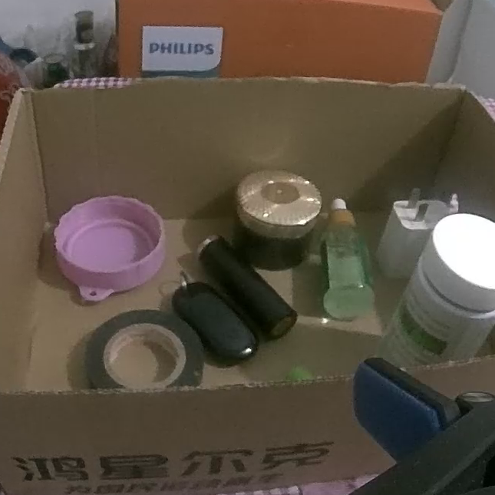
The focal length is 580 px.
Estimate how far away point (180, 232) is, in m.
0.399
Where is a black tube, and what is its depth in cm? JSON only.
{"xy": [247, 287], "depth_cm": 34.0}
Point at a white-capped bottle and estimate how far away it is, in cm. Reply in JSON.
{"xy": [454, 289], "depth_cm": 23.5}
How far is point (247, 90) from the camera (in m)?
0.353
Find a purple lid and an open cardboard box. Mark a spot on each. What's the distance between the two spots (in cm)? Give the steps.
Purple lid: pixel (109, 247), depth: about 37.3 cm
Open cardboard box: pixel (169, 458), depth: about 23.4 cm
Difference across the image: about 9.5 cm
Depth difference = 37.3 - 23.4 = 13.9 cm
Straight-line distance = sqrt(difference across the image^2 + depth difference^2) = sqrt(9.5^2 + 13.9^2) = 16.8 cm
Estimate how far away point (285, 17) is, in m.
0.645
